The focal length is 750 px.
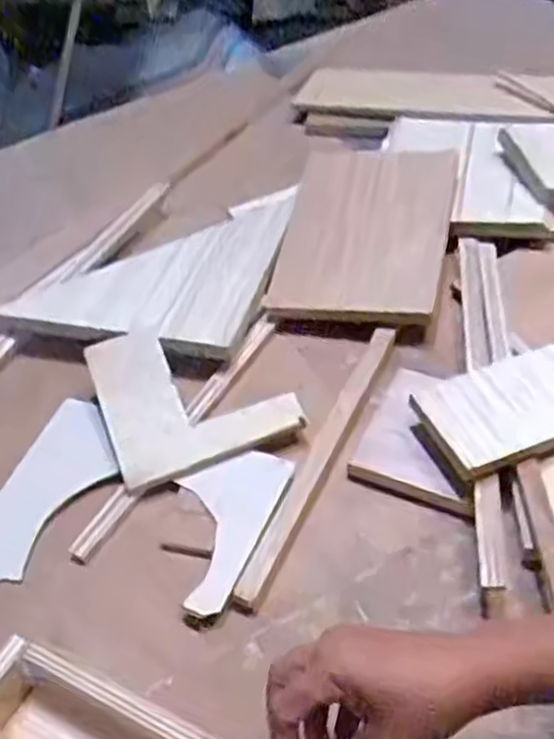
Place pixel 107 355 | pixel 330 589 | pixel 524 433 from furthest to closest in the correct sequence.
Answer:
1. pixel 107 355
2. pixel 524 433
3. pixel 330 589

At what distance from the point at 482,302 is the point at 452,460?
0.20m

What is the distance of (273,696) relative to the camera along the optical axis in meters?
0.41

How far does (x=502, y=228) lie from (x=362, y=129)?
27.3 centimetres

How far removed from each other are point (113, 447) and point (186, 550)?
0.395 ft

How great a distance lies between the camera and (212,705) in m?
0.50

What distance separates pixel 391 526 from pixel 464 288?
27.5cm

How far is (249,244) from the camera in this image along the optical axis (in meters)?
0.83

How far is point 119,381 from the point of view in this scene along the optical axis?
0.68m

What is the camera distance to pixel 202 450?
62.8 cm

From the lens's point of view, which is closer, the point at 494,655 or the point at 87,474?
the point at 494,655

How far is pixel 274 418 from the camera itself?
0.64 m

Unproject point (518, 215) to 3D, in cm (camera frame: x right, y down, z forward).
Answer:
(24.1, -15.0, 77.9)

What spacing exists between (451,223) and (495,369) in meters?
0.21

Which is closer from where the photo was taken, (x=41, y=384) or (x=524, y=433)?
(x=524, y=433)

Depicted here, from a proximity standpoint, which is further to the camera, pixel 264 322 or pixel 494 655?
pixel 264 322

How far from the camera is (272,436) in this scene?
63.2 centimetres

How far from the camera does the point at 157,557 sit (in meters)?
0.58

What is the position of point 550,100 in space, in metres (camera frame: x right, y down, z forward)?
(0.312, -0.301, 0.907)

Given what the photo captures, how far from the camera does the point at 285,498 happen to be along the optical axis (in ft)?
1.98

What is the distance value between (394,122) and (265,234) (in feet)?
0.75

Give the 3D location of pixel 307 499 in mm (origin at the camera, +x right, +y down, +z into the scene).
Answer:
(25, 106, 600)

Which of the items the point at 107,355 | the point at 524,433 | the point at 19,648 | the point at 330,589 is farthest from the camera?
the point at 107,355
